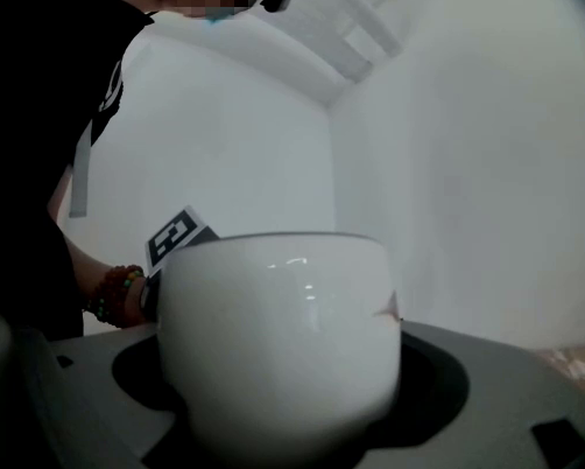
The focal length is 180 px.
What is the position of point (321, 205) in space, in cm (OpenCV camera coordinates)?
(12.4, -12.3, 75.2)

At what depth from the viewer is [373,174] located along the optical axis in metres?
0.642

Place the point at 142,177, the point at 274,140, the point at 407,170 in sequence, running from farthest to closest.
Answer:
1. the point at 274,140
2. the point at 407,170
3. the point at 142,177

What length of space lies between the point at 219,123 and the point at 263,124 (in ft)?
0.620

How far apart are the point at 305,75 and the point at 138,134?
0.849 metres

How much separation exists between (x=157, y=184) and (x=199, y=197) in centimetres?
13.4

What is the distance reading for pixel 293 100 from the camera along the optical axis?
0.768 metres

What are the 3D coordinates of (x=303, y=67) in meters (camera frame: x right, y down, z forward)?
(0.075, -0.857, 0.693)

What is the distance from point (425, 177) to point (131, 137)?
94.2 cm

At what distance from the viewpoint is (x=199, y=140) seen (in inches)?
19.80

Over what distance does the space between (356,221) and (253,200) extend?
1.342ft

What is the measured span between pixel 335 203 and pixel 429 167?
1.360 feet

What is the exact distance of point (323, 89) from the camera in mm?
811

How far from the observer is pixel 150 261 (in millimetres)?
118

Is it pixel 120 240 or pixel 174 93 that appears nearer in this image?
pixel 120 240

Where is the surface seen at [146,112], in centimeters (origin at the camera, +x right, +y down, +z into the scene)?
(-48.7, -41.5, 40.1)

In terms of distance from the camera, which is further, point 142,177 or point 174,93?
point 174,93

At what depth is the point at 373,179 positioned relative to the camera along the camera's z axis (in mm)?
639

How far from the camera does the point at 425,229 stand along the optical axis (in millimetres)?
468

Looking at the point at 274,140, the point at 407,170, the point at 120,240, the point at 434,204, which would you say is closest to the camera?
the point at 120,240

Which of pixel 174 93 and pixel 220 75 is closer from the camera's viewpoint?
pixel 174 93

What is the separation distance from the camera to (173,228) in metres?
0.142

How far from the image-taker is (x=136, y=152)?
1.271 feet
